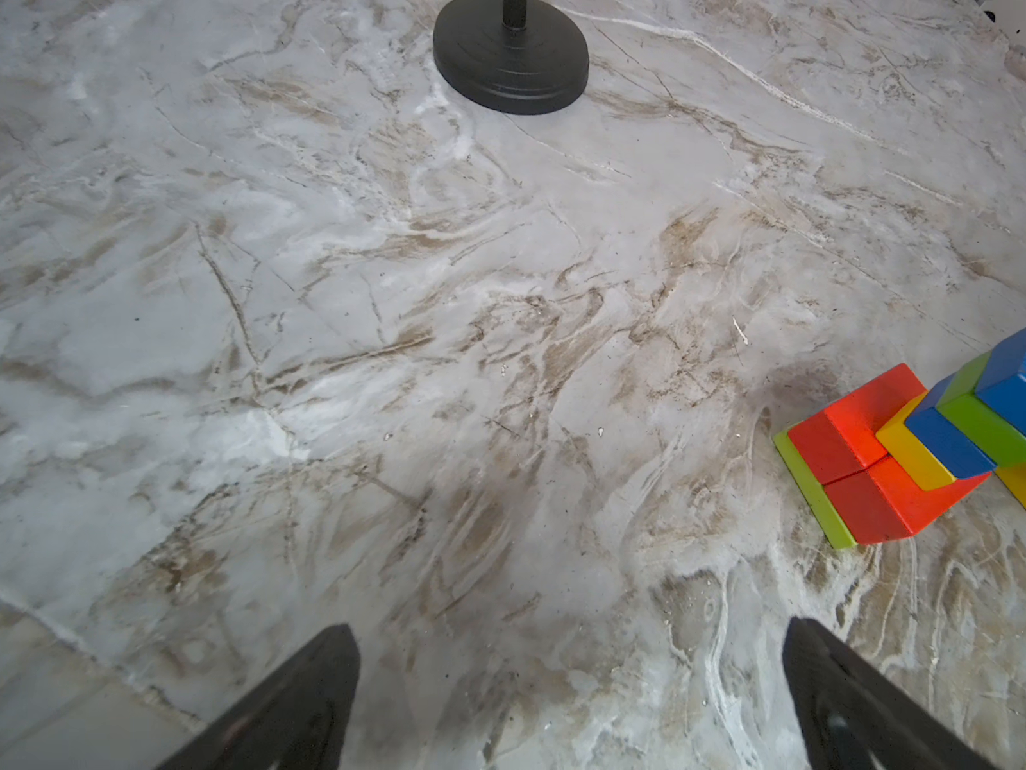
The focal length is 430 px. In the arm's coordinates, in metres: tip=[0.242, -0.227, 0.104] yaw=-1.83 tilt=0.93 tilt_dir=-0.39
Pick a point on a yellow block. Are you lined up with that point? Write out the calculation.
Yellow block: pixel (930, 474)
Going straight down, the gripper lands at: (528, 644)
Offset right in the picture ≈ 0.160 m
Offset up in the picture ≈ 0.059 m
Picture right, in the arm's axes = (cos(yaw), sin(yaw)) = (cos(-1.83), sin(-1.83)) = (-0.256, -0.967)
Picture up, in the arm's axes = (-sin(yaw), cos(yaw)) = (0.967, -0.256)
Move = offset right × picture right + offset up × picture up = 0.160 × (-0.256, -0.967) + 0.059 × (0.967, -0.256) = (0.016, -0.170) m
New position = tip + move = (0.242, -0.227) + (0.016, -0.170) = (0.258, -0.397) m
Distance to move = √(0.016² + (-0.170)²) = 0.171 m
Lined up (within 0.02 m)? 0.171 ≥ 0.02, so no
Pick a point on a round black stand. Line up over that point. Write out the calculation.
Round black stand: pixel (511, 52)
Going straight down, the gripper lands at: (528, 644)
Offset right in the picture ≈ -0.028 m
Offset up in the picture ≈ 0.345 m
Picture right, in the arm's axes = (cos(yaw), sin(yaw)) = (cos(-1.83), sin(-1.83)) = (-0.256, -0.967)
Picture up, in the arm's axes = (-sin(yaw), cos(yaw)) = (0.967, -0.256)
Move = offset right × picture right + offset up × picture up = -0.028 × (-0.256, -0.967) + 0.345 × (0.967, -0.256) = (0.341, -0.061) m
New position = tip + move = (0.242, -0.227) + (0.341, -0.061) = (0.583, -0.288) m
Distance to move = √(0.341² + (-0.061)²) = 0.346 m
Lined up before moving (within 0.02 m)? 0.346 ≥ 0.02, so no
